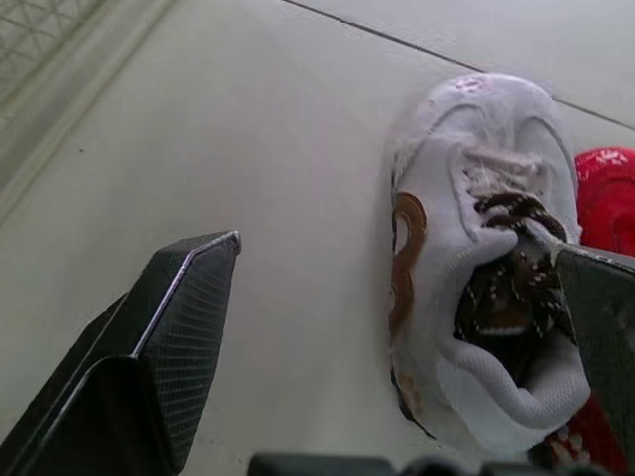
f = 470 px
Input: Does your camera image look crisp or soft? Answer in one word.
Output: Soft
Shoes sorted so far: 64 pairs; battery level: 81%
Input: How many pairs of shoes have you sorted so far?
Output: I have sorted 64 pairs of shoes so far.
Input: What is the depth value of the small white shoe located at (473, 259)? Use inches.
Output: 5.3in.
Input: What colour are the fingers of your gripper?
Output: My gripper fingers are black.
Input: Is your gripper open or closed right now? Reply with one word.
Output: Open
